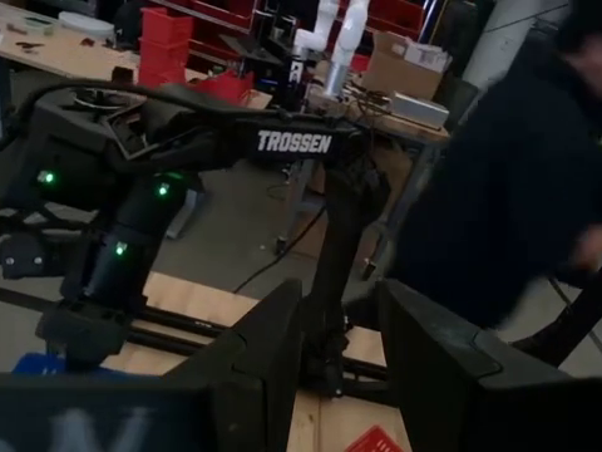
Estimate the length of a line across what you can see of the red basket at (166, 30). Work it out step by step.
Actual span: about 22.4 cm
Edge pixels: (143, 26), (192, 26)
Apparent span = 192 - 143 = 49 px
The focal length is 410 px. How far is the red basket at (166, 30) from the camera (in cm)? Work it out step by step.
Distance = focal length * actual span / apparent span = 410 * 22.4 / 49 = 187.4 cm
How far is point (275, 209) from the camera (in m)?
2.966
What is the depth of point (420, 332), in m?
0.078
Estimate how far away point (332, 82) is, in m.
2.011
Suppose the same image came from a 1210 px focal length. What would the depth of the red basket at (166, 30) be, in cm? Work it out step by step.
Distance = focal length * actual span / apparent span = 1210 * 22.4 / 49 = 553.1 cm
